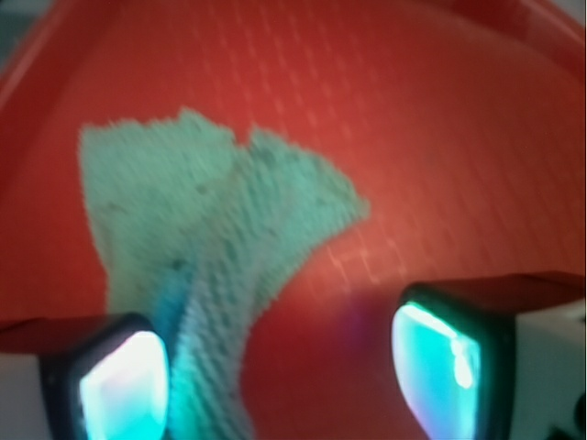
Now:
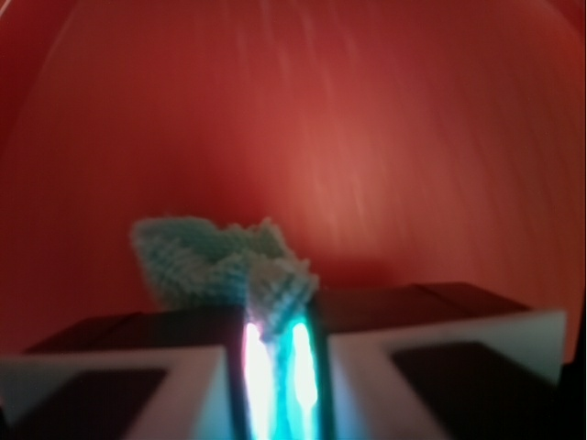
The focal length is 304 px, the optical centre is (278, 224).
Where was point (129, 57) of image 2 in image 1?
[132, 76]
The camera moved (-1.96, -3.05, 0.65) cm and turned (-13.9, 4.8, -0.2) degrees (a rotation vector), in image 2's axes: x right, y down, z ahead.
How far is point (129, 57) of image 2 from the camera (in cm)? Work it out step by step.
In image 1: (132, 76)
Lens distortion: too large to triangulate
Estimated depth ~ 7.5 cm
